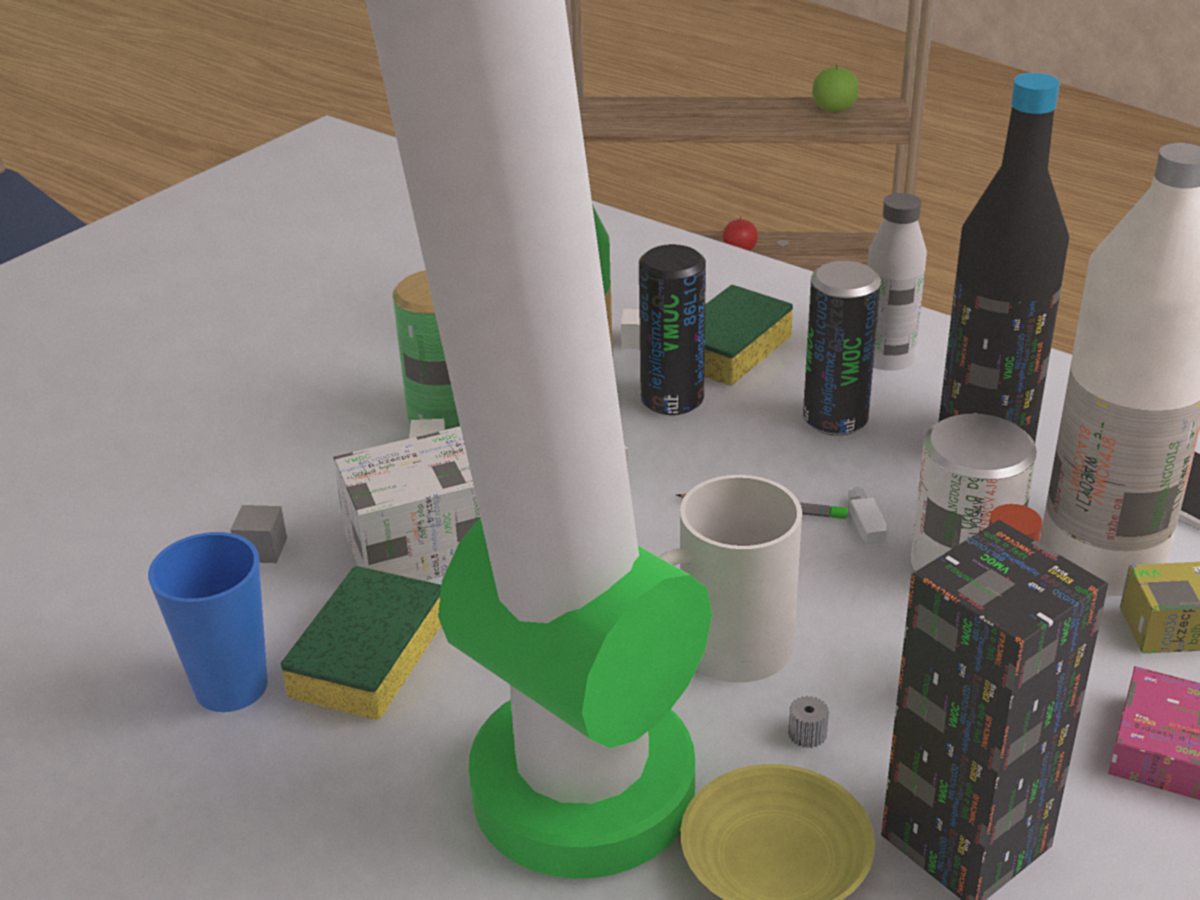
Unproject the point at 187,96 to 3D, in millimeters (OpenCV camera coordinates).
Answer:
(-1144, -980, 4254)

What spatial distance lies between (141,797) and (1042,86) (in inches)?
29.28

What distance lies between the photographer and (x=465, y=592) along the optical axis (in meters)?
0.829

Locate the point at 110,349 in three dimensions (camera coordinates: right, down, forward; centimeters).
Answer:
(-43.8, -9.0, 137.1)

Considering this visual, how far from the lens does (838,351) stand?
1.180m

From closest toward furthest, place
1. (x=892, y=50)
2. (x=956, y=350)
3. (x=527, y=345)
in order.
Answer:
(x=527, y=345) < (x=956, y=350) < (x=892, y=50)

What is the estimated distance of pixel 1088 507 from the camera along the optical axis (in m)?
1.032

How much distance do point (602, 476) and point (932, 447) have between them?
356 millimetres

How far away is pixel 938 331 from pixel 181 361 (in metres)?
0.669

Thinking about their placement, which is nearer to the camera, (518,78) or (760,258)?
(518,78)

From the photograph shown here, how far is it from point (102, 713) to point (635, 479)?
42.7 centimetres

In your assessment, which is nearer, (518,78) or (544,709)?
(518,78)

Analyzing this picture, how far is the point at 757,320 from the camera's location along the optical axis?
4.314ft

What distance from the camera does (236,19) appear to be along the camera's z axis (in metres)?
4.750

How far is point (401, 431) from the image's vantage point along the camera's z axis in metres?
1.253

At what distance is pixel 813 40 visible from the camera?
14.659ft

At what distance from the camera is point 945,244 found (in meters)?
3.426
